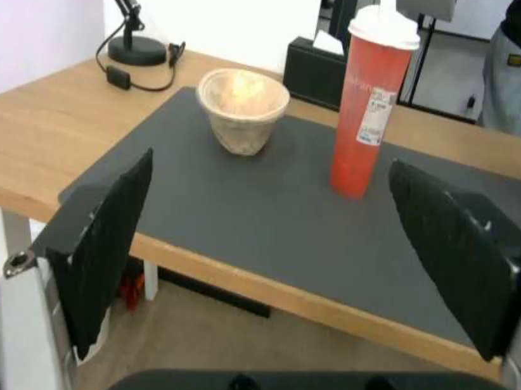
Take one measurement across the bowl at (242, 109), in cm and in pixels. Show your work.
Real size ~ 13.3 cm
Edges: (199, 83), (272, 128)
Size in pixels = sqrt((272 - 199)**2 + (128 - 83)**2) = 86 px
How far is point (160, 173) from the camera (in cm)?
41.9
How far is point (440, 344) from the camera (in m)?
0.288
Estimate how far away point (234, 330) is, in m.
1.301
